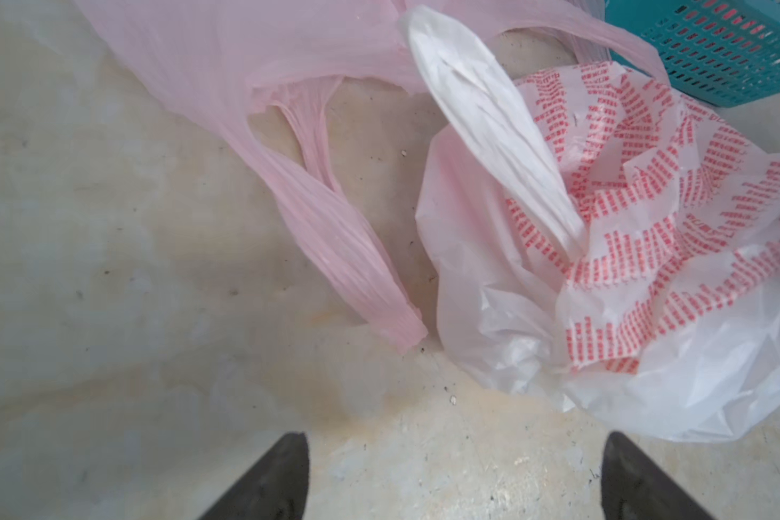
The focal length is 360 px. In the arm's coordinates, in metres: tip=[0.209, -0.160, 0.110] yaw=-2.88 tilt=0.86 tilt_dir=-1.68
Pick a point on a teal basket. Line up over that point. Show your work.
Teal basket: at (742, 44)
Going straight down, the gripper lands at: (366, 403)
Error right in the picture ≈ 0.253 m
Error up in the picture ≈ 0.234 m
Picture right, in the arm's axes = (cos(yaw), sin(yaw)) = (cos(-2.88), sin(-2.88)) = (-0.966, -0.259)
Picture up, in the arm's axes = (-sin(yaw), cos(yaw)) = (0.259, -0.966)
Move = error right × picture right + error up × picture up = 0.253 × (-0.966, -0.259) + 0.234 × (0.259, -0.966) = (-0.184, -0.292) m
New position = tip + move = (0.209, -0.160) + (-0.184, -0.292) = (0.025, -0.452) m
Distance to move = √((-0.184)² + (-0.292)²) = 0.345 m
Lined up to begin with (within 0.02 m)? 0.345 ≥ 0.02, so no
